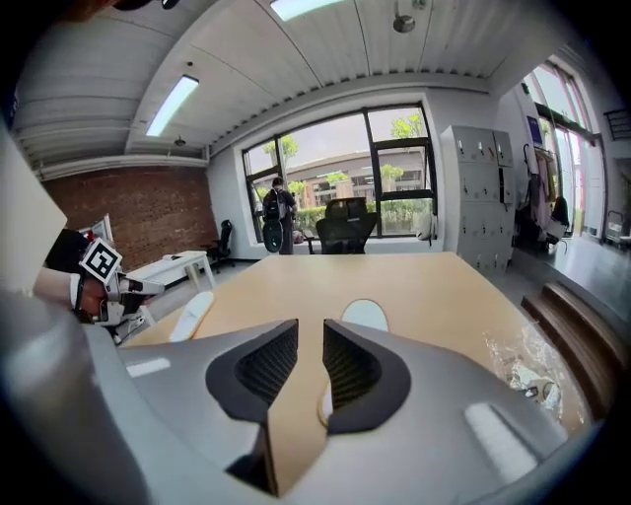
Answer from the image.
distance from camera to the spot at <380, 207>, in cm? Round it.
218cm
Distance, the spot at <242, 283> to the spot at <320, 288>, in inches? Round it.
13in
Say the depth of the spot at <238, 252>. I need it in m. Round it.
3.21m
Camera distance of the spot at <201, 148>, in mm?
2440mm
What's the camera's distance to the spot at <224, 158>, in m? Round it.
2.59m
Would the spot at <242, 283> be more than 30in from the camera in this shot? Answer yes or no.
no
